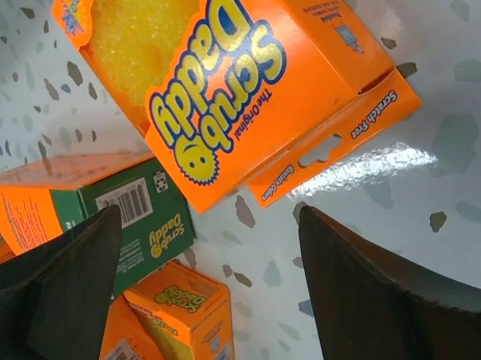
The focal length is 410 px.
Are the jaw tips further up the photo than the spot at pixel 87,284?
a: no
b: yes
b: yes
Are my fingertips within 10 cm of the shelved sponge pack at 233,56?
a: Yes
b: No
a: Yes
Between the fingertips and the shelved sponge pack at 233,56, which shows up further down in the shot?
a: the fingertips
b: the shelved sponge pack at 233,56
a: the fingertips
